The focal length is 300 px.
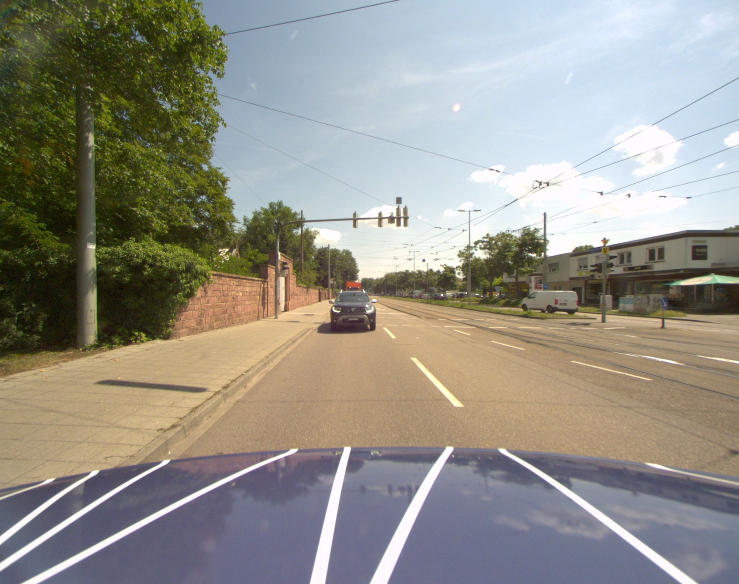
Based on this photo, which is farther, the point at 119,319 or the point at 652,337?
the point at 652,337

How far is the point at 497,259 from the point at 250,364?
146ft

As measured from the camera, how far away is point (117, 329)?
7299 millimetres

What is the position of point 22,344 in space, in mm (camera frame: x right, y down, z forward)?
(-7665, 1158, 6068)

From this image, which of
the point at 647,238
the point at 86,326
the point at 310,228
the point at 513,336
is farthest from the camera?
the point at 310,228

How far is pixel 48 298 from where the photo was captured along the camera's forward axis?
7025 millimetres

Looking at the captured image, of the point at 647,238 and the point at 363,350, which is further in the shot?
the point at 647,238

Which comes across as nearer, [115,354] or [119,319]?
[115,354]

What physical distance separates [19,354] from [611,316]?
32.5 m

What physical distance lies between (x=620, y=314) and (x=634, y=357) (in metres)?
22.2

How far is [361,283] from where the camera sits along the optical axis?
53.4 meters

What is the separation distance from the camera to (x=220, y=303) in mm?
10560

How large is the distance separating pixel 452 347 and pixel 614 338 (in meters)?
7.37

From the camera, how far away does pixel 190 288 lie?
7.89 m

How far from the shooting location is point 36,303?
23.6ft

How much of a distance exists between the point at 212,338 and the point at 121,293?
2748mm

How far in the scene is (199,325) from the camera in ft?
30.0

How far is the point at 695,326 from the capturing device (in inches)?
716

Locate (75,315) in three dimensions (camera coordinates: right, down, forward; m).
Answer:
(-6.35, 0.51, 6.03)

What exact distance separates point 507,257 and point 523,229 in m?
4.20

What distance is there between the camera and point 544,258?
4404 centimetres

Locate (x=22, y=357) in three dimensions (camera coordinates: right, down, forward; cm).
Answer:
(-757, 142, 598)

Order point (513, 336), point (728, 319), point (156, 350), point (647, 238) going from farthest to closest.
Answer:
point (647, 238) > point (728, 319) > point (513, 336) > point (156, 350)
